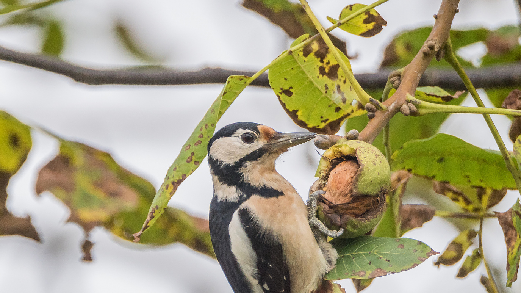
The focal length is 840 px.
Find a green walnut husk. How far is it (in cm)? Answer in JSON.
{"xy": [351, 187], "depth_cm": 45.9}
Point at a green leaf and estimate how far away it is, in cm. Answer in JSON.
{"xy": [114, 199], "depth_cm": 61.2}
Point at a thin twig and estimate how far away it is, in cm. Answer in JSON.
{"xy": [512, 170], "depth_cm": 50.3}
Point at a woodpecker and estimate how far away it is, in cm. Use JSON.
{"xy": [264, 224], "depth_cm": 55.2}
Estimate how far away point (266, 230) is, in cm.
55.3
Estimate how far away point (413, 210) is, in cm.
55.5
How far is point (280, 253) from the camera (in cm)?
55.3
